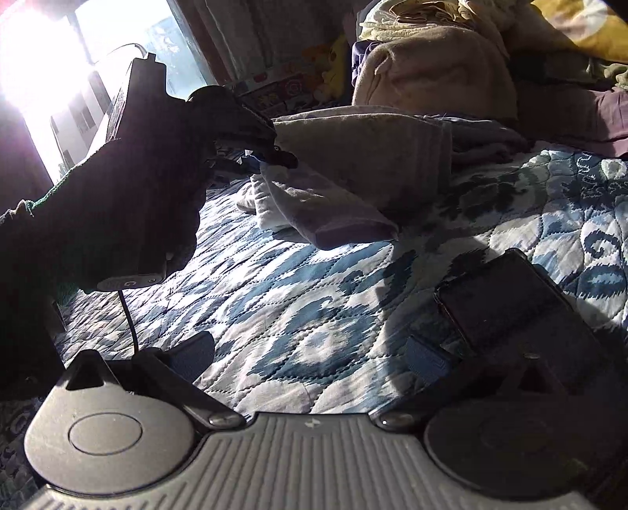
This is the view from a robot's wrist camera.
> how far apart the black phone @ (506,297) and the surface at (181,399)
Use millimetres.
~175 millimetres
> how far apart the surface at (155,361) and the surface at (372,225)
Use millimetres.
~195 millimetres
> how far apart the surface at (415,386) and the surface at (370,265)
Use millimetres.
~118 millimetres
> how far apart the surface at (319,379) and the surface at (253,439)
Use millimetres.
~125 millimetres
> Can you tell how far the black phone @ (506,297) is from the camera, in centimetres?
~15 centimetres
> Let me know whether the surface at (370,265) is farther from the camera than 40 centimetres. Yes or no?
No
